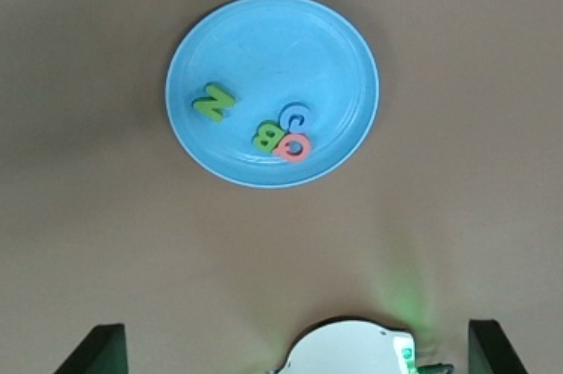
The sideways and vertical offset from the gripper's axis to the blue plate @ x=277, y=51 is 2 in to the left and 3 in up.
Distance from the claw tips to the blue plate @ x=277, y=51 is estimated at 16 in.
